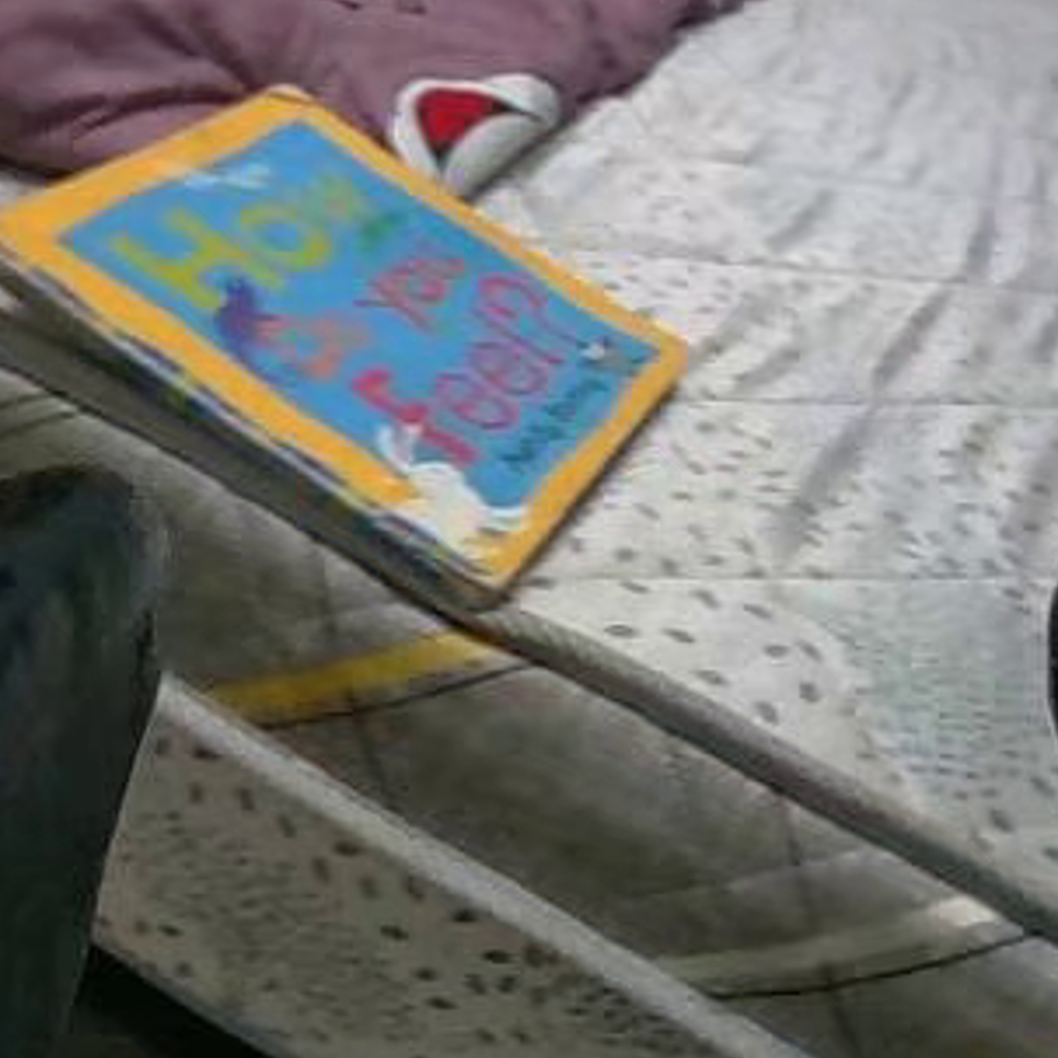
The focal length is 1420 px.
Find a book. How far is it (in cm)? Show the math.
Position in the image: (326, 333)
Edge pixels: (114, 164), (594, 482)
Span in pixels = sqrt((594 - 114)**2 + (482 - 164)**2) = 576 px
Physical span ~ 18.5 cm
Distance from the camera = focal length * physical span / span in pixels = 1420 * 18.5 / 576 = 45.6 cm
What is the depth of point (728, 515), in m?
0.458
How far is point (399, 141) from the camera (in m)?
0.545
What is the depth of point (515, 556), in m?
0.397
